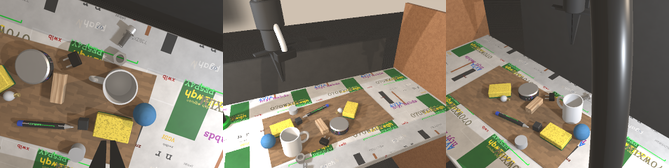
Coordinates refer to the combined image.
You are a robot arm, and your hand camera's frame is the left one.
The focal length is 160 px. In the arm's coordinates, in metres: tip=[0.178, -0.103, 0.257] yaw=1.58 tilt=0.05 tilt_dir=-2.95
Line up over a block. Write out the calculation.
Block: at (83, 123)
Going straight down, the gripper lands at: (111, 83)
Gap right in the picture: about -0.074 m
Gap up in the picture: about -0.100 m
Picture right, in the arm's axes = (cos(yaw), sin(yaw)) = (cos(1.58), sin(1.58)) = (-0.009, 1.000)
Picture up, in the arm's axes = (-sin(yaw), cos(yaw)) = (-1.000, -0.009)
Move = gap right * picture right + gap up * picture up = -0.074 * (-0.009, 1.000) + (-0.100) * (-1.000, -0.009) = (0.101, -0.073) m
Target = tip + move = (0.178, -0.103) + (0.101, -0.073) = (0.279, -0.176) m
Length of the move = sqrt(0.101^2 + (-0.073)^2) = 0.125 m
Lined up already (within 0.02 m)? 0.125 >= 0.02, so no
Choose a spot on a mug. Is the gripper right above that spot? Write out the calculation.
Mug: at (118, 86)
Going straight down, the gripper lands at: (111, 83)
Gap right in the picture: about 0.017 m
Gap up in the picture: about -0.007 m
Picture right, in the arm's axes = (cos(yaw), sin(yaw)) = (cos(1.58), sin(1.58)) = (-0.009, 1.000)
Picture up, in the arm's axes = (-sin(yaw), cos(yaw)) = (-1.000, -0.009)
Move = gap right * picture right + gap up * picture up = 0.017 * (-0.009, 1.000) + (-0.007) * (-1.000, -0.009) = (0.007, 0.017) m
Target = tip + move = (0.178, -0.103) + (0.007, 0.017) = (0.185, -0.086) m
Length of the move = sqrt(0.007^2 + 0.017^2) = 0.018 m
Lined up (within 0.02 m)? 0.018 < 0.02, so yes
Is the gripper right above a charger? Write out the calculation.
Charger: at (73, 59)
Going straight down, the gripper lands at: (111, 83)
Gap right in the picture: about -0.093 m
Gap up in the picture: about 0.062 m
Picture right, in the arm's axes = (cos(yaw), sin(yaw)) = (cos(1.58), sin(1.58)) = (-0.009, 1.000)
Picture up, in the arm's axes = (-sin(yaw), cos(yaw)) = (-1.000, -0.009)
Move = gap right * picture right + gap up * picture up = -0.093 * (-0.009, 1.000) + 0.062 * (-1.000, -0.009) = (-0.061, -0.094) m
Target = tip + move = (0.178, -0.103) + (-0.061, -0.094) = (0.117, -0.197) m
Length of the move = sqrt((-0.061)^2 + (-0.094)^2) = 0.112 m
Lined up (within 0.02 m)? 0.112 >= 0.02, so no
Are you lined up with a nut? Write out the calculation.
Nut: at (124, 56)
Going straight down, the gripper lands at: (111, 83)
Gap right in the picture: about 0.032 m
Gap up in the picture: about 0.068 m
Picture right, in the arm's axes = (cos(yaw), sin(yaw)) = (cos(1.58), sin(1.58)) = (-0.009, 1.000)
Picture up, in the arm's axes = (-sin(yaw), cos(yaw)) = (-1.000, -0.009)
Move = gap right * picture right + gap up * picture up = 0.032 * (-0.009, 1.000) + 0.068 * (-1.000, -0.009) = (-0.068, 0.031) m
Target = tip + move = (0.178, -0.103) + (-0.068, 0.031) = (0.110, -0.072) m
Length of the move = sqrt((-0.068)^2 + 0.031^2) = 0.075 m
Lined up (within 0.02 m)? 0.075 >= 0.02, so no
